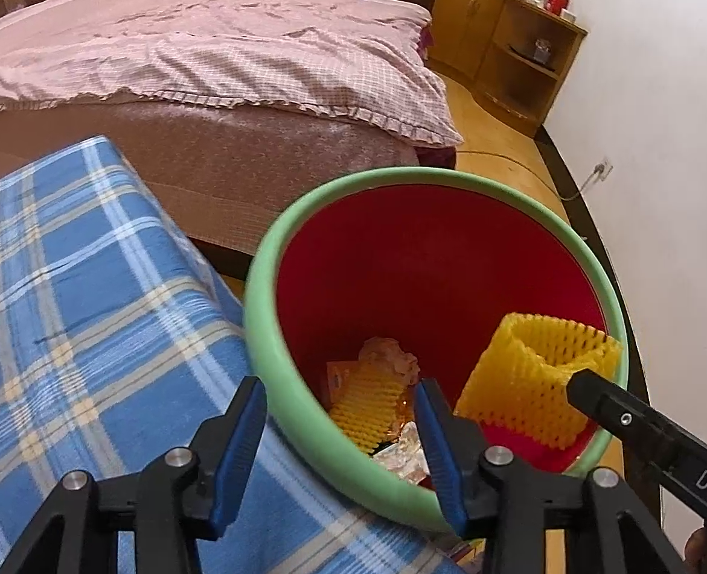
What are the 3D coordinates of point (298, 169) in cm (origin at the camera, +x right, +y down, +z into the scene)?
(-9.3, -20.2, 60.8)

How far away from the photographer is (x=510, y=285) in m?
0.30

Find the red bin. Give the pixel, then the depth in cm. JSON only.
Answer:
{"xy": [470, 182], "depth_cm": 27.0}

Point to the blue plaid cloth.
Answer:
(17, 315)

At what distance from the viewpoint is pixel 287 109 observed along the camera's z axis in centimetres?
55.9

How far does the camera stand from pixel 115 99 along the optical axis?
1.782ft

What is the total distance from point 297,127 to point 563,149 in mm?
1674

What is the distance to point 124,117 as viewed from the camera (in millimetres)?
555

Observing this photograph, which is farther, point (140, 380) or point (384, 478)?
point (140, 380)

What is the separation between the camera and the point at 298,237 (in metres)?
0.22

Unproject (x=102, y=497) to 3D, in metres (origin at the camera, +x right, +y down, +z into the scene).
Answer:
(-0.058, 0.049, 0.061)

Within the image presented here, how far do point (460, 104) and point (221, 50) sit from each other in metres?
1.86

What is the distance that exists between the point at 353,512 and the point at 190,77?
0.70m

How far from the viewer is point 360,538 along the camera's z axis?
0.13 metres

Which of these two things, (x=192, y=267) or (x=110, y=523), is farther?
(x=192, y=267)

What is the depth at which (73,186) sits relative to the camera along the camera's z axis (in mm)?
230

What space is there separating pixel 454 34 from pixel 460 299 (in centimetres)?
263.2

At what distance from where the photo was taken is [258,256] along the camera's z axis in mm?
186

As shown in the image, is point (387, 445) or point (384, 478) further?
point (387, 445)
